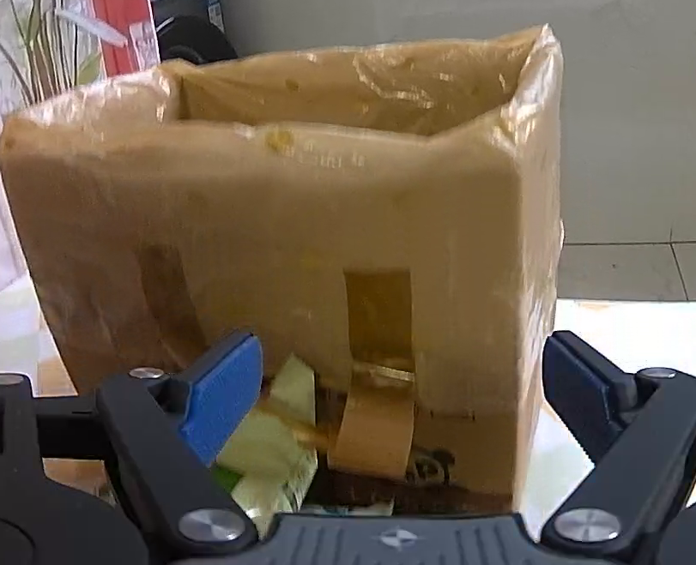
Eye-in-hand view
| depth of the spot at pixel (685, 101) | 1.285 m |
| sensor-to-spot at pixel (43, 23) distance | 0.686 m |
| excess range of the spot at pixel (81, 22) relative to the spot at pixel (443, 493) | 0.425 m |
